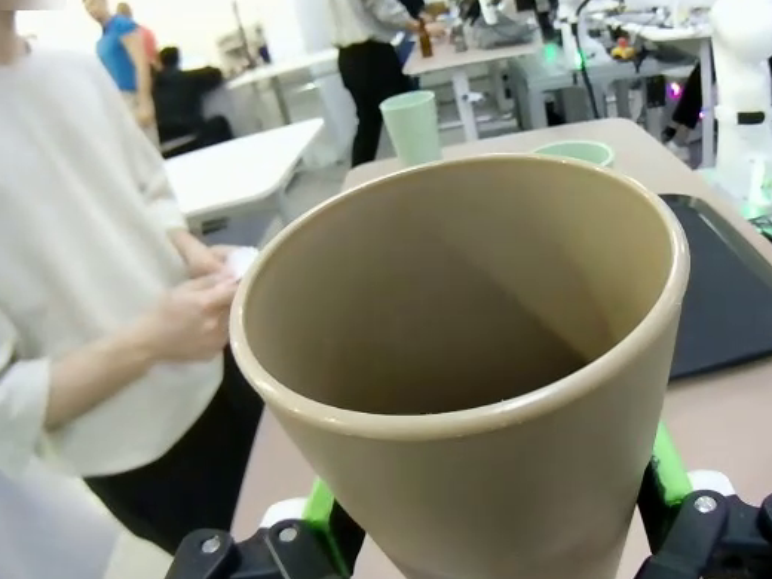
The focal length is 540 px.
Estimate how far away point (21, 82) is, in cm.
44.1
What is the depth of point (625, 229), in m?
0.103
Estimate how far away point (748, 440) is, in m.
0.373
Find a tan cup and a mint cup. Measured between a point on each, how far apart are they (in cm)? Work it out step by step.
Tan cup: pixel (456, 333), depth ≈ 13.7 cm
Mint cup: pixel (410, 113), depth ≈ 82.4 cm
Gap in the image plane ≈ 25.3 cm
Depth gap = 82.4 - 13.7 = 68.7 cm
Straight-line distance = √(gap in the image plane² + depth gap²) = √(25.3² + 68.7²) = 73.2 cm
